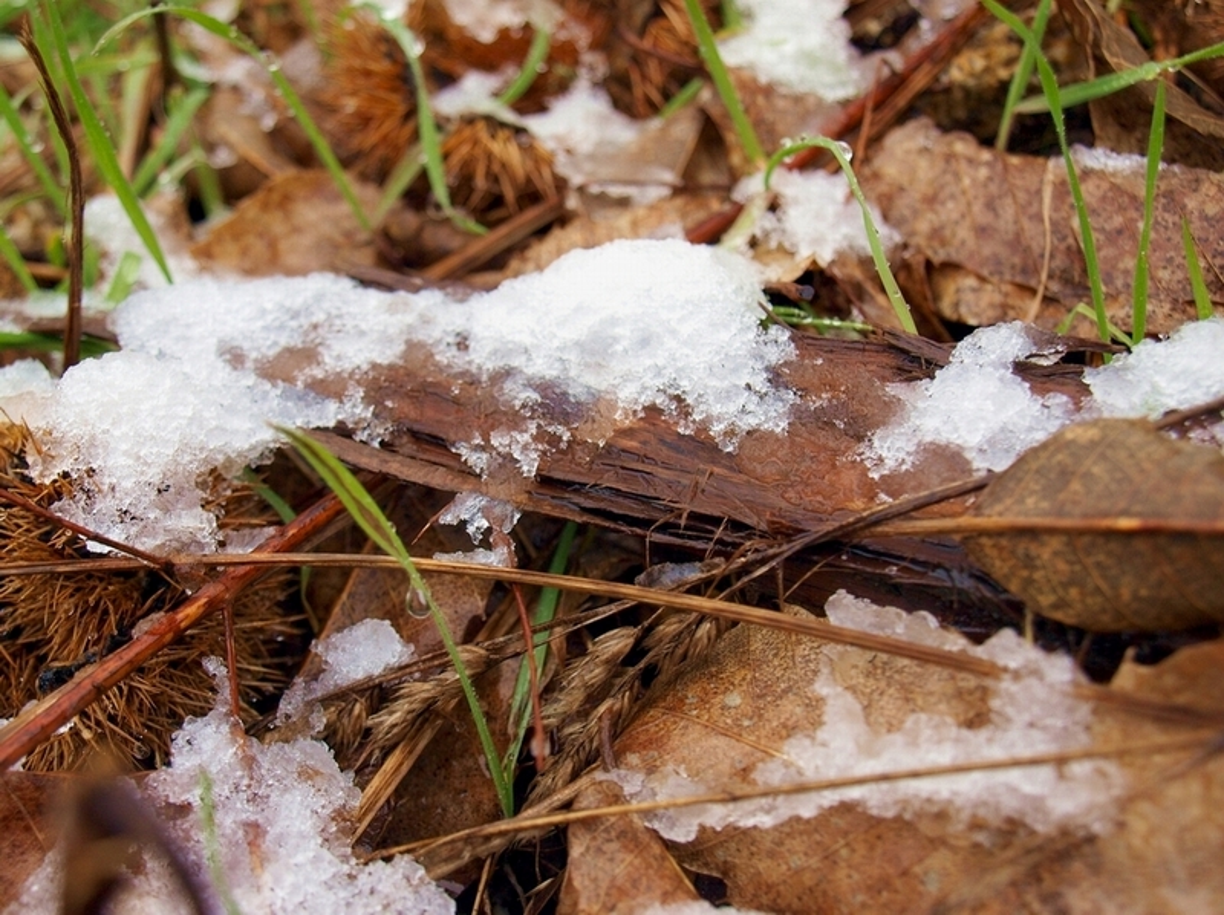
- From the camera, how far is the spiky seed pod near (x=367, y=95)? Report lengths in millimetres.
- Approximately 309 millimetres
